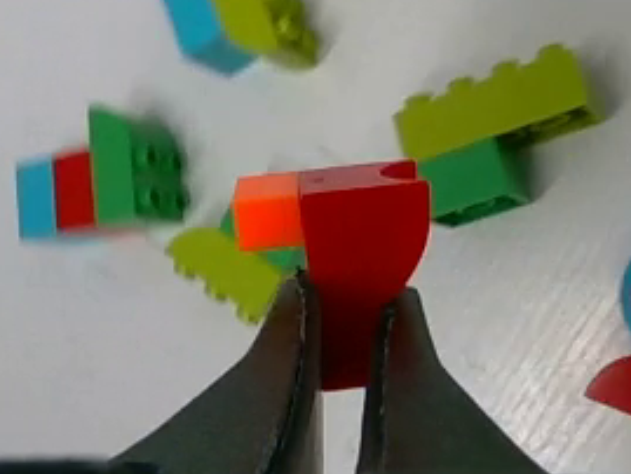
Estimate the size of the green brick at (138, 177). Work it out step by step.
Actual size ≈ 4.0 cm
Endpoints: (133, 119), (142, 222)
Size in pixels = √((142 − 133)² + (222 − 119)²) = 103 px
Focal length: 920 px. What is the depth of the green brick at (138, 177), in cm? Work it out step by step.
Distance = focal length × actual size ÷ size in pixels = 920 × 4.0 ÷ 103 = 35.7 cm
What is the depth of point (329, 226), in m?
0.134
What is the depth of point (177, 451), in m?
0.081
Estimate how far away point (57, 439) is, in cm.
38.6
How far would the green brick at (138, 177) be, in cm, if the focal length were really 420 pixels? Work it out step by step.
Distance = focal length × actual size ÷ size in pixels = 420 × 4.0 ÷ 103 = 16.3 cm
